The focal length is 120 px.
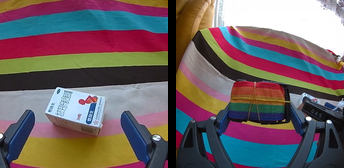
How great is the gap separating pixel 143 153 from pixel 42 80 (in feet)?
0.64

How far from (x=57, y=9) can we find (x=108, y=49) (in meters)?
0.17

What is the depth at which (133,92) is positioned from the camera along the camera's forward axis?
0.20 m

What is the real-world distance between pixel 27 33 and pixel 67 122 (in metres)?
0.25

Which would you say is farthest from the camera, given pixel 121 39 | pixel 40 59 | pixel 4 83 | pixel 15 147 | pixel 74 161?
pixel 121 39

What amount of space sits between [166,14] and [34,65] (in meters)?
0.42

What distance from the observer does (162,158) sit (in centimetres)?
5.2

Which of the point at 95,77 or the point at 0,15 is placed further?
the point at 0,15

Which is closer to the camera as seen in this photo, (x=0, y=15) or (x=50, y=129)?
(x=50, y=129)

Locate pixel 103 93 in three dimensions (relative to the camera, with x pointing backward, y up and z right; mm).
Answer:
(-196, -15, 31)

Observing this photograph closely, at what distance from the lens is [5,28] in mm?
265

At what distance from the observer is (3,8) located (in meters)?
0.27

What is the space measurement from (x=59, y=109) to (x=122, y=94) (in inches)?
4.18

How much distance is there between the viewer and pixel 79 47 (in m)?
0.26

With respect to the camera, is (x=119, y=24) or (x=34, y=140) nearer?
(x=34, y=140)

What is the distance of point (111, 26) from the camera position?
275 mm

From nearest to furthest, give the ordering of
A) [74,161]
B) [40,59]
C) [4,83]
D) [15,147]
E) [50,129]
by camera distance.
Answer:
[15,147] → [74,161] → [50,129] → [4,83] → [40,59]

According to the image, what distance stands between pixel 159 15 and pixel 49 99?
1.278 ft

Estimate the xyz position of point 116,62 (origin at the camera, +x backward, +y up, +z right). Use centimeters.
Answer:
(-23.7, 4.3, 6.5)

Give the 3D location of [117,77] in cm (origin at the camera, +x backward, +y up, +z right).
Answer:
(-21.4, 1.1, 6.0)

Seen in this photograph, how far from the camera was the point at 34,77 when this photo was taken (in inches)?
8.62

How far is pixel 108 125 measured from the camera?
0.16m

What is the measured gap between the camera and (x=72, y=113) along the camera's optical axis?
0.14 meters
